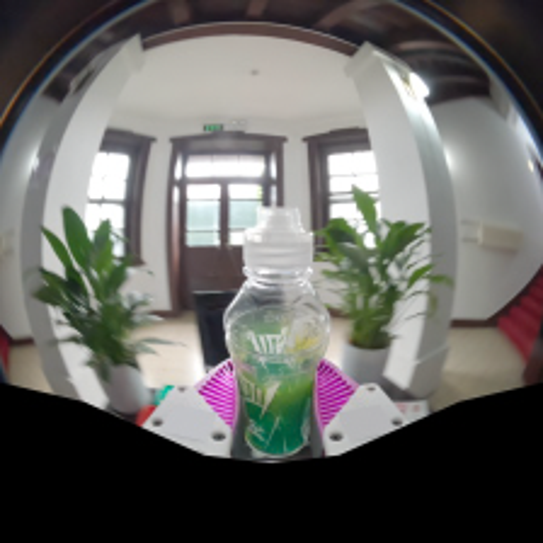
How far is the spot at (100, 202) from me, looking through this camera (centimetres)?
229.7 centimetres
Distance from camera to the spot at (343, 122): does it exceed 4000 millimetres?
No
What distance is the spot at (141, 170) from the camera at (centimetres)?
259.7 centimetres
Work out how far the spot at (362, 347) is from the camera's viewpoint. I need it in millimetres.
530 millimetres
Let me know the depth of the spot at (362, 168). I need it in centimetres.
275.2 centimetres
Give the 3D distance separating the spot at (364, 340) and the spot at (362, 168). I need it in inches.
119.7 inches
